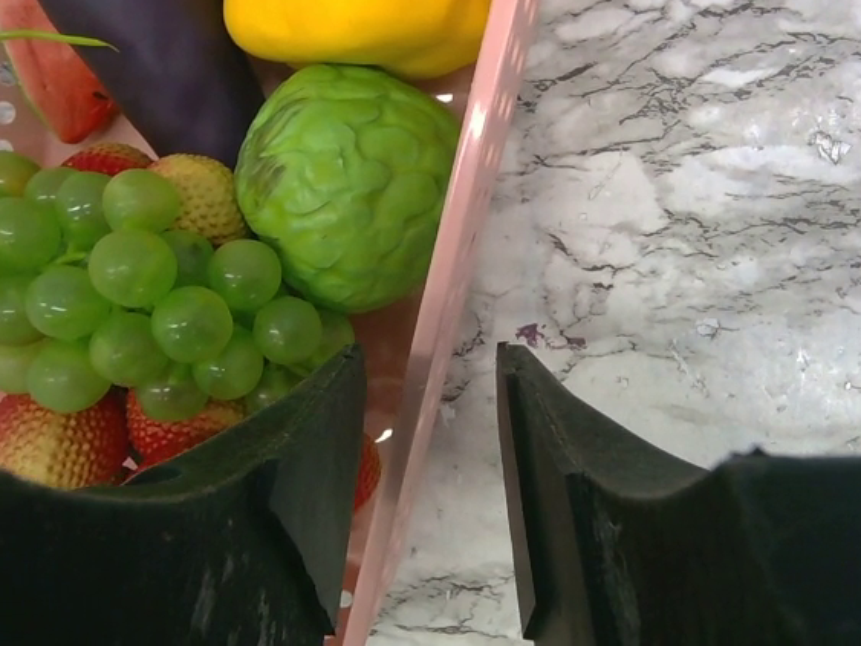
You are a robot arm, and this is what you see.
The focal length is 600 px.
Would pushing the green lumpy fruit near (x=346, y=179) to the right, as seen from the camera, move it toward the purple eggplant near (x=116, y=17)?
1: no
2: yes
1
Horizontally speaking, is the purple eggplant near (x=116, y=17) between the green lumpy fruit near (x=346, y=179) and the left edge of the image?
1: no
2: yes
2
